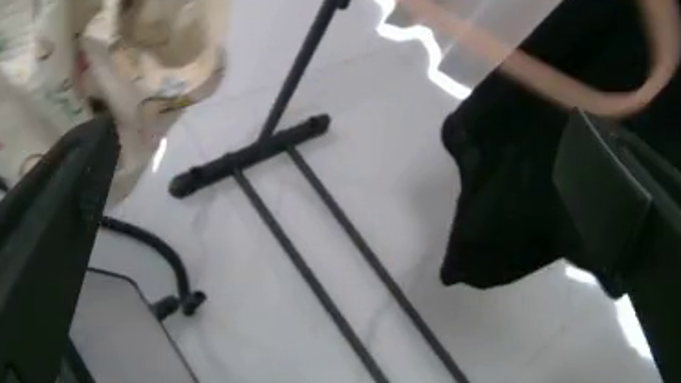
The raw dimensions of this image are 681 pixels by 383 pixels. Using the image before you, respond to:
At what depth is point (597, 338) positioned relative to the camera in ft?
4.465

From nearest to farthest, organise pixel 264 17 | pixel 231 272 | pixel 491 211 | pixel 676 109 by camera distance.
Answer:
pixel 676 109 → pixel 491 211 → pixel 231 272 → pixel 264 17

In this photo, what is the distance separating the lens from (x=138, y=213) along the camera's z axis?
1.102 m

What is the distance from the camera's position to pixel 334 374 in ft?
3.637

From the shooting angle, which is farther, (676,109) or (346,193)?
(346,193)

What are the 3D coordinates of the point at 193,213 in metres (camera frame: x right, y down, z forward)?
(-0.290, 0.042, 1.146)

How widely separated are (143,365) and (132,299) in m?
0.086

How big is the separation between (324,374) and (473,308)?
374 millimetres

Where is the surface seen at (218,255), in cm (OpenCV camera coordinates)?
(-23.3, 12.1, 112.7)

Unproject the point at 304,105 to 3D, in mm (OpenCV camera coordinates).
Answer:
(-86, -205, 1387)

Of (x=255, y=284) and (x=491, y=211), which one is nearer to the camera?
(x=491, y=211)

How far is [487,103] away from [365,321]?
0.524 meters

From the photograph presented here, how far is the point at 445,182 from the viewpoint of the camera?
4.678 ft

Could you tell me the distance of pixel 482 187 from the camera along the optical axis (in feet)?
2.695

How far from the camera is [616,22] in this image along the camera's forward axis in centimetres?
65.8

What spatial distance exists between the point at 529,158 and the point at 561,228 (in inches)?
3.59

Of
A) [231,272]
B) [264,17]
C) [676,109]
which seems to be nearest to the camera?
[676,109]

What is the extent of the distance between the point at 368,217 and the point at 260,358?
393mm

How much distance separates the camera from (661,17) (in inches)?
23.15

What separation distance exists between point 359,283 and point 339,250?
0.078 m

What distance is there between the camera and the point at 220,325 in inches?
42.01

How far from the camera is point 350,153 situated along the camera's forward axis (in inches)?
53.91
